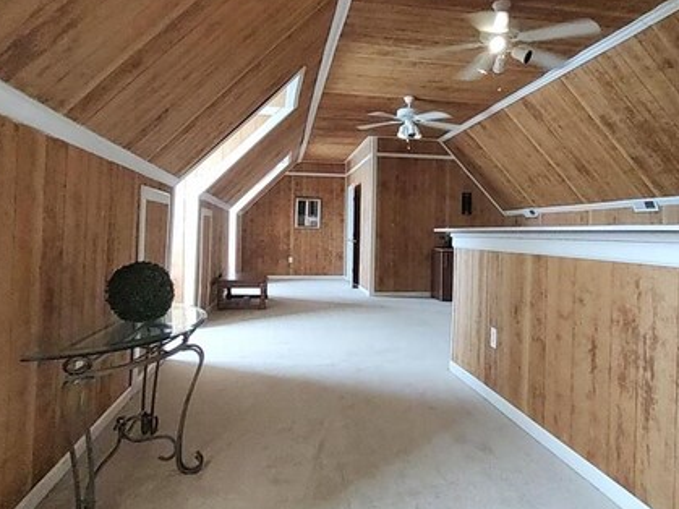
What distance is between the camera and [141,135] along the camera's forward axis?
9.47 ft

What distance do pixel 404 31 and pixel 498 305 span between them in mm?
2176

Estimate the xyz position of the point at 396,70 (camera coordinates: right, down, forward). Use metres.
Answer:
(0.54, -1.73, 4.77)

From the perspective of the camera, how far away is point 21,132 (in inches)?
70.3

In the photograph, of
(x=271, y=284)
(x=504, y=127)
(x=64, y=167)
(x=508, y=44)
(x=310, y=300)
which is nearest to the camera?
(x=64, y=167)

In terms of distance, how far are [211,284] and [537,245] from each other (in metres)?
5.32

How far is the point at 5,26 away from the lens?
141 cm

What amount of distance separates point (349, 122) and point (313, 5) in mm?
4380

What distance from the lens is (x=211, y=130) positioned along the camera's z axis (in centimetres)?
373

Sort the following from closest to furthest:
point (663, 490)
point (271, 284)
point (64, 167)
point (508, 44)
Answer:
1. point (663, 490)
2. point (64, 167)
3. point (508, 44)
4. point (271, 284)

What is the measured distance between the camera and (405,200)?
885cm

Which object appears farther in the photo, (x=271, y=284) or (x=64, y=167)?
(x=271, y=284)

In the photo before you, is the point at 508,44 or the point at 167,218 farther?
the point at 167,218

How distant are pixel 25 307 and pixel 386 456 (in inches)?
65.7

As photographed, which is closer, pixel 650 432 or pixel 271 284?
pixel 650 432

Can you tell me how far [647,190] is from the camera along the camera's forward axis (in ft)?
16.9

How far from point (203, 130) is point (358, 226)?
270 inches

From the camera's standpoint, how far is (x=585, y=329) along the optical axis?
2283 millimetres

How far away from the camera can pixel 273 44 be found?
9.56 ft

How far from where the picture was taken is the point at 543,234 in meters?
2.61

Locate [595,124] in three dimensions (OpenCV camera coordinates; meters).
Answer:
(2.45, -1.25, 4.75)

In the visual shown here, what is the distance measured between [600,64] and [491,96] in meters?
1.55

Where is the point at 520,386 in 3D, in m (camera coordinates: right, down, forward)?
(1.03, 0.74, 2.87)
